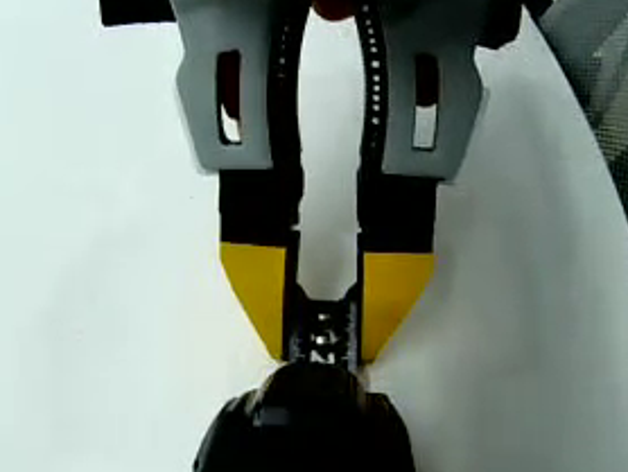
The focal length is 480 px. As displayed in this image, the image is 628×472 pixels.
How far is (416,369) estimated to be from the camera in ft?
0.54

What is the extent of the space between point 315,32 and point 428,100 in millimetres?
187

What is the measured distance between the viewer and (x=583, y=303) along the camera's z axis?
17.7cm

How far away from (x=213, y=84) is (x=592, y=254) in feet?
0.56

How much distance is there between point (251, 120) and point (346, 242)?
7.8 centimetres

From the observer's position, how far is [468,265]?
0.619 ft

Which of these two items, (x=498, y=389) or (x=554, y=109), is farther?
(x=554, y=109)

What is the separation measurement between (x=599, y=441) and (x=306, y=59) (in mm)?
244

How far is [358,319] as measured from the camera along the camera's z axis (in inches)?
6.29

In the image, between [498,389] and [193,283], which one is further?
[193,283]

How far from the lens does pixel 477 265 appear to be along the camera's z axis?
0.19 m

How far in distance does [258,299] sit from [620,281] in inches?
6.16

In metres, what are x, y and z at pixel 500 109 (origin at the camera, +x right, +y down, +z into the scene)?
(0.100, -0.071, 0.242)

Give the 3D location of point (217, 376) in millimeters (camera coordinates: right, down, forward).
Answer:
(-35, 50, 167)

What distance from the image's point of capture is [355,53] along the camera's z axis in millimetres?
272

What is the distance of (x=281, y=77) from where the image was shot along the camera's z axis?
0.14 m

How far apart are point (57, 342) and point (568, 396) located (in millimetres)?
205

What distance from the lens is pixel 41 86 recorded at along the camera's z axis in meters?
0.28

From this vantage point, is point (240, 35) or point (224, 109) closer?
point (240, 35)

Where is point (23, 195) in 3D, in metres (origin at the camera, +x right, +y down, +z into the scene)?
(-0.155, -0.026, 0.225)

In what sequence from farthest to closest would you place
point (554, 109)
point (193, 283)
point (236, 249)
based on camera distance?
point (554, 109) → point (193, 283) → point (236, 249)

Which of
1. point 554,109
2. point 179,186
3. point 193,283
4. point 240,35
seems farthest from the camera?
point 554,109

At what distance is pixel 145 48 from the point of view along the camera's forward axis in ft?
0.96
